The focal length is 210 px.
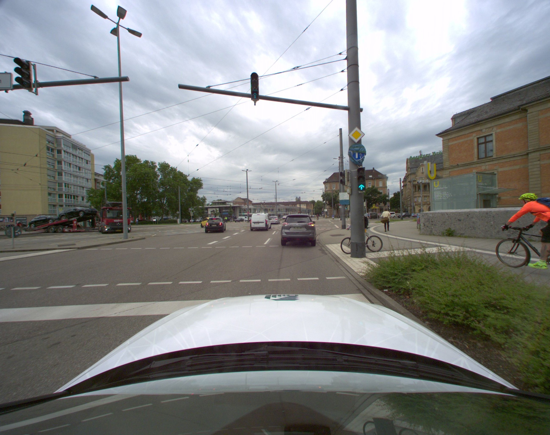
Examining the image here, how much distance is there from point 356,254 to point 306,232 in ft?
9.65

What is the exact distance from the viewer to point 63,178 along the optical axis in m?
51.2

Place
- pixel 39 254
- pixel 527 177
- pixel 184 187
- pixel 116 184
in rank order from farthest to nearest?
pixel 184 187
pixel 116 184
pixel 527 177
pixel 39 254

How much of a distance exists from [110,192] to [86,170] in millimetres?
13216

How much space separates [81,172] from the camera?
2282 inches

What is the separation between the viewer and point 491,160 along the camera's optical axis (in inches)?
859

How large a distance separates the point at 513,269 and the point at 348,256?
13.2ft

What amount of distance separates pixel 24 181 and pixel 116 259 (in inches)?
2503

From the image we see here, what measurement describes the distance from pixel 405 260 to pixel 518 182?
26558mm

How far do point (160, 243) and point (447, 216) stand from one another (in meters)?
16.4

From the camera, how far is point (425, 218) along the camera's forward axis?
40.5 feet

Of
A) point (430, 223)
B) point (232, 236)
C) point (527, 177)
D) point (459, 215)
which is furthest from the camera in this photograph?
point (527, 177)

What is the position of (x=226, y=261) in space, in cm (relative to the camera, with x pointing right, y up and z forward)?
(-182, -155, 717)

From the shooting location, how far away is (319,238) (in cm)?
1437

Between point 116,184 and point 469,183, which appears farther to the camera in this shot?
point 116,184

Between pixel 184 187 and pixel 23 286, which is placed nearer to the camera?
pixel 23 286

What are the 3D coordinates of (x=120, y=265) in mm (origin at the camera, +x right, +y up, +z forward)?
(-5164, -1576, 6713)

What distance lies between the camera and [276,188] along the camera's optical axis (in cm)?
7641

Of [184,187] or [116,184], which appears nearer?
[116,184]

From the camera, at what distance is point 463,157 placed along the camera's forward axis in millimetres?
23954

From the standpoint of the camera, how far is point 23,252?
9.91 m

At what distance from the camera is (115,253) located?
29.9 feet

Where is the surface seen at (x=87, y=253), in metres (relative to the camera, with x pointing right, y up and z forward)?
(-8.52, -1.63, 9.16)
